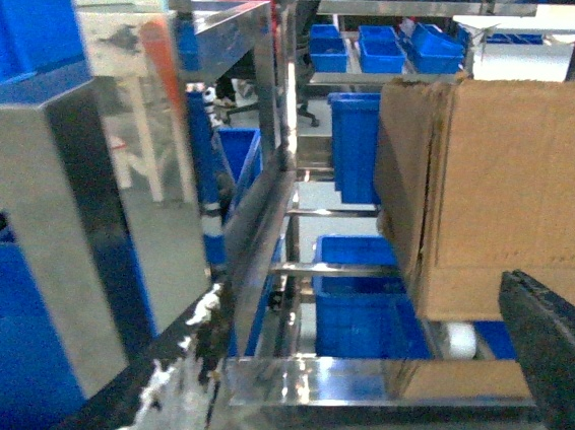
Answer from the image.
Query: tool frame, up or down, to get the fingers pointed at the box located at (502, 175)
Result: Down.
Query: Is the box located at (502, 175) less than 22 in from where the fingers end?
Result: Yes.
